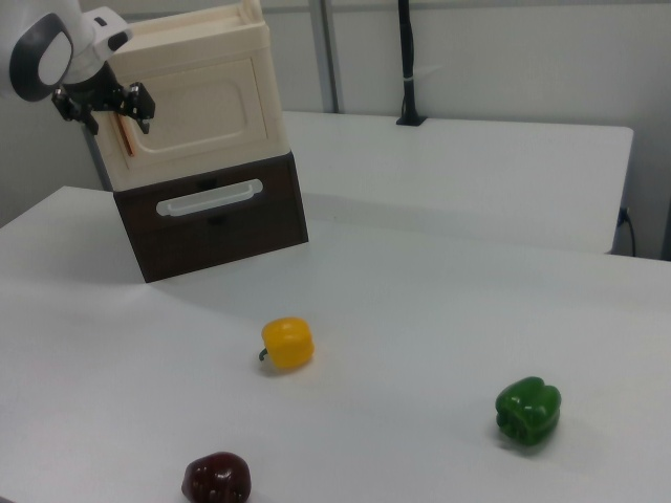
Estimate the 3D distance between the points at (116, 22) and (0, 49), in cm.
20.4
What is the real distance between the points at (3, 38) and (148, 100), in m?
0.279
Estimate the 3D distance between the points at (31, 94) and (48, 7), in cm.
11.0
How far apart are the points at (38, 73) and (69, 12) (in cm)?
10.5
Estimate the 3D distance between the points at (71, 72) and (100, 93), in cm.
6.5
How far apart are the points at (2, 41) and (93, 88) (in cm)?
18.6
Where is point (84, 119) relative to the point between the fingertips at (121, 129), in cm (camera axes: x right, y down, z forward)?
-4.6, -0.7, -4.3
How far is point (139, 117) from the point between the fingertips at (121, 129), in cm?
7.0
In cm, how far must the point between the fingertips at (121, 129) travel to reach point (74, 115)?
7.6
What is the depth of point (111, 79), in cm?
96.2
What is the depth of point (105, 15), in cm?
92.5
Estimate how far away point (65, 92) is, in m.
0.997
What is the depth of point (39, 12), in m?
0.779
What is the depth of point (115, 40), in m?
0.916
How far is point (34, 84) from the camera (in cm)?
78.4
